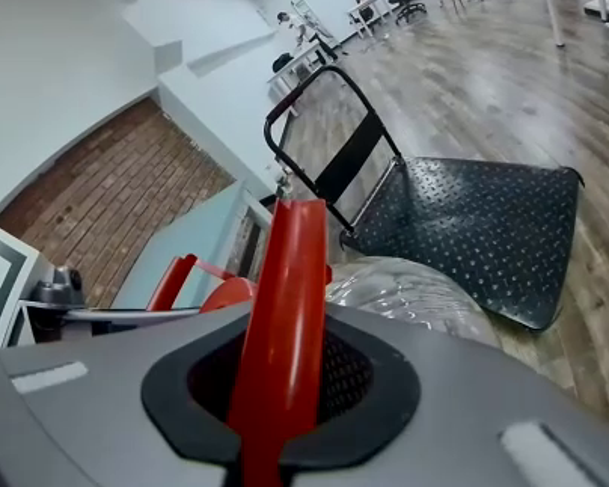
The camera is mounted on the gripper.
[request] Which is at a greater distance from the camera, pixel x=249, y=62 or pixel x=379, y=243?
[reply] pixel x=249, y=62
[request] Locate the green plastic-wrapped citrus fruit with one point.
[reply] I don't see a green plastic-wrapped citrus fruit.
